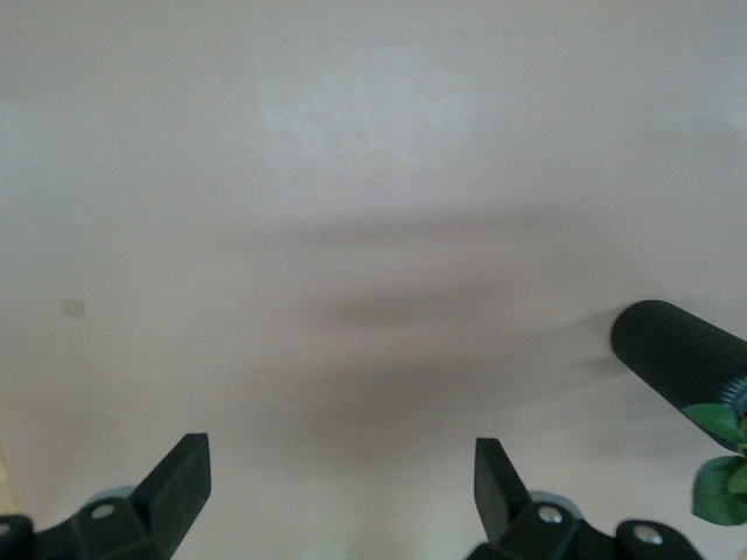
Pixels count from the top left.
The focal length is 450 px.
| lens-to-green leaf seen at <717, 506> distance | 34.9 cm |
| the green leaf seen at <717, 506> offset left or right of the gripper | 27.7 cm right |
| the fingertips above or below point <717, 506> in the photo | Above |
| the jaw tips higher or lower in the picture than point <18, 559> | Higher |
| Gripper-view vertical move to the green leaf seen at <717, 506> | Down |
